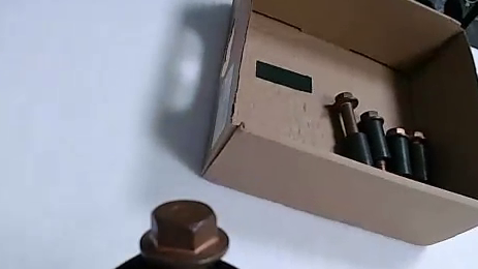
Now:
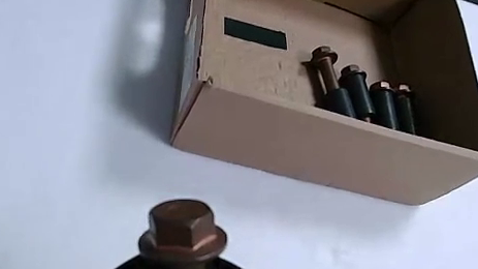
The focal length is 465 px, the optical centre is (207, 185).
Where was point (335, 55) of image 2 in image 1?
[355, 101]
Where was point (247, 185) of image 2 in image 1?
[268, 217]
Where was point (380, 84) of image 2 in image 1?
[396, 130]
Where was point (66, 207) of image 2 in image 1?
[108, 227]
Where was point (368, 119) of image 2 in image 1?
[382, 162]
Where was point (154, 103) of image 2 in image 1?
[189, 138]
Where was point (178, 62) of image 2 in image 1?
[212, 101]
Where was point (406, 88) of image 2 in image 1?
[420, 135]
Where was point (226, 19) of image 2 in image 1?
[258, 62]
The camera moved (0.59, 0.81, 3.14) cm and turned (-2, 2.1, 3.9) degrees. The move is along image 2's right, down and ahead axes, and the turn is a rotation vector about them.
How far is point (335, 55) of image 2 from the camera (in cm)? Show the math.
Match in image 1: (355, 101)
Lens distortion: small
Corrected for the turn = (355, 101) rotated by (2, -2.1, -3.9) degrees = (331, 76)
Shift in y = 76 - 55 = 21 px
Pixels from centre = 76 - 185 = -109 px
Depth = (focal length * move down - pixels from centre * move ahead) / shift = (465 * 0.81 - (-109) * 3.14) / 21 = (376.65 - (-342.26)) / 21 = 718.91 / 21 = 34.2 cm
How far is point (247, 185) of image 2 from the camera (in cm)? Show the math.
Match in image 1: (268, 217)
Lens distortion: small
Corrected for the turn = (268, 217) rotated by (2, -2.1, -3.9) degrees = (252, 197)
Shift in y = 197 - 185 = 12 px
Pixels from centre = 197 - 185 = 12 px
Depth = (focal length * move down - pixels from centre * move ahead) / shift = (465 * 0.81 - 12 * 3.14) / 12 = (376.65 - 37.68) / 12 = 338.97 / 12 = 28.2 cm
